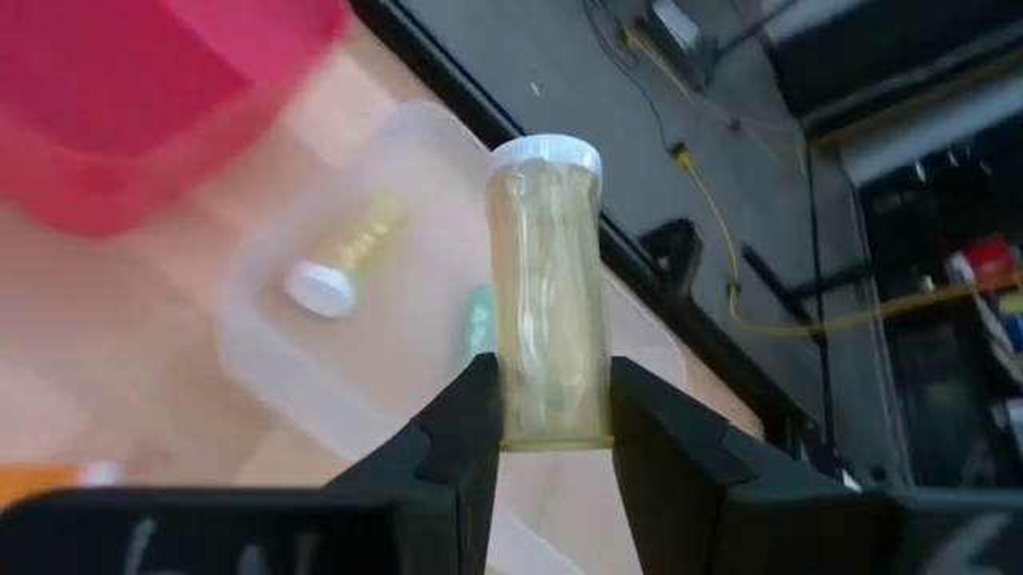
less depth (the pale yellow bottle vs the red bin) - the pale yellow bottle
longest extent of the pale yellow bottle - 76 millimetres
the pale yellow bottle grasp width - 25 millimetres
